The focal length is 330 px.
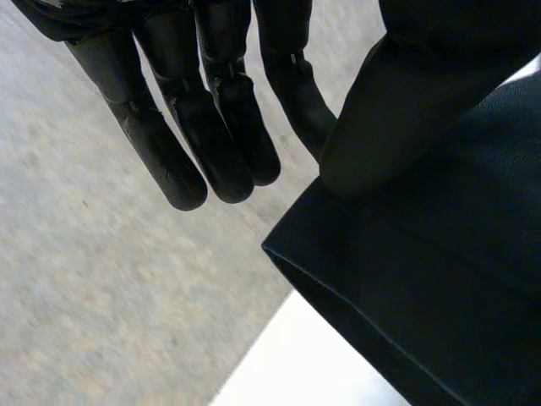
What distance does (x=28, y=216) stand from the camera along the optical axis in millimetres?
428

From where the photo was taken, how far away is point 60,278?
1.425 ft

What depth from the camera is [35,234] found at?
43.0 centimetres

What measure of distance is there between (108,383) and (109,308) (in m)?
0.100

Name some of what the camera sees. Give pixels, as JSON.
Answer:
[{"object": "shorts", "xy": [439, 279]}]

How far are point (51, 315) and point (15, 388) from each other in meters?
0.091

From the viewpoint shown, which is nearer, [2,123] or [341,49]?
[2,123]

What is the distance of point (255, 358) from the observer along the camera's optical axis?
472 mm

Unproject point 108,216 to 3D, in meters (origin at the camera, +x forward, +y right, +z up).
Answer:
(0.458, -0.225, -0.015)

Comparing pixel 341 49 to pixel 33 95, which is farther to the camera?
pixel 341 49

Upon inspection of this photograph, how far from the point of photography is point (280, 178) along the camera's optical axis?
54.0cm

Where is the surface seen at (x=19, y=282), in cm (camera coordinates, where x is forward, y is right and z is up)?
(42.0, -32.1, -9.9)

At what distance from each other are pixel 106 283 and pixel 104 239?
0.060 metres

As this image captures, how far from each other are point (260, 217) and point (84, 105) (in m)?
0.298

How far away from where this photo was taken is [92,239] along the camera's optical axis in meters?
0.449

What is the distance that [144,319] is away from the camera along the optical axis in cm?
46.2

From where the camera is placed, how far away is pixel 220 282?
1.636 feet
